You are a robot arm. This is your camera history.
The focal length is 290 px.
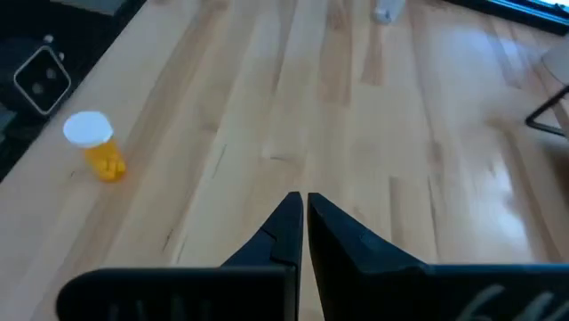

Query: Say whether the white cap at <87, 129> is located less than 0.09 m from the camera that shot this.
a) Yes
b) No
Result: b
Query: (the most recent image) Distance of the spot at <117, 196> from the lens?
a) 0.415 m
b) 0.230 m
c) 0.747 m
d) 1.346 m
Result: b
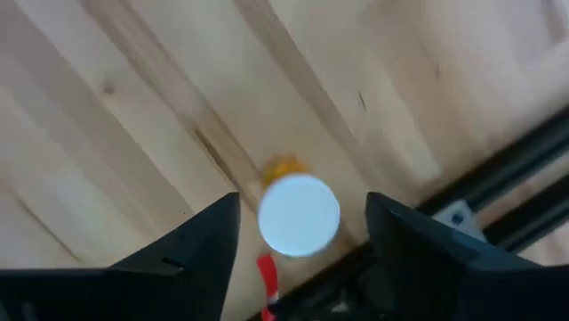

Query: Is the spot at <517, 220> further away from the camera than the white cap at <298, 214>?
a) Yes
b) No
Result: a
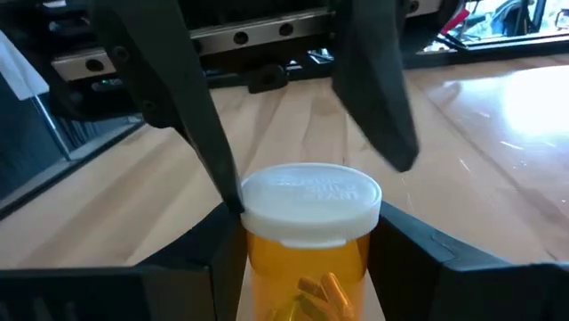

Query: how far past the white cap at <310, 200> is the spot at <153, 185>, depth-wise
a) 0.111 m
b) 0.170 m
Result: b
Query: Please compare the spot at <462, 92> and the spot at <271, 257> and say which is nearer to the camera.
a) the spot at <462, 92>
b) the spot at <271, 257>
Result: b
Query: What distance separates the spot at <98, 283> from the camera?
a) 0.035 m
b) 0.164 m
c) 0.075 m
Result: a
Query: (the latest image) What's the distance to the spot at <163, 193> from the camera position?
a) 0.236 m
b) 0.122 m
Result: a
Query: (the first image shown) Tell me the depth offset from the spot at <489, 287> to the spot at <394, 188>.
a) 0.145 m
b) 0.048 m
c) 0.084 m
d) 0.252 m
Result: d
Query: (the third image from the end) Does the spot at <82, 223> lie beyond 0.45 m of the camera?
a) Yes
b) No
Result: b
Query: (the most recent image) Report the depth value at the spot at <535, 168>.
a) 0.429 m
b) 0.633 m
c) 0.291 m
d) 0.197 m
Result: d
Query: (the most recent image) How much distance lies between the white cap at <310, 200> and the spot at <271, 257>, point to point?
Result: 0.019 m
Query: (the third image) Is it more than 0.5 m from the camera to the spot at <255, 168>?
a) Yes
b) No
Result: b
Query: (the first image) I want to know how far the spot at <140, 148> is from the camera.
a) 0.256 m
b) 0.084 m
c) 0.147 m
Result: a
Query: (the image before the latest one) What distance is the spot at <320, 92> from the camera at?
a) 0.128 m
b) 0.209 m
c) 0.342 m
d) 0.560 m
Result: b
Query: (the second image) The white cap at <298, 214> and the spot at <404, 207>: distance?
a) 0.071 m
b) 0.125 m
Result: a
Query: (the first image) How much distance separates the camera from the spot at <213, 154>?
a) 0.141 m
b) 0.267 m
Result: b
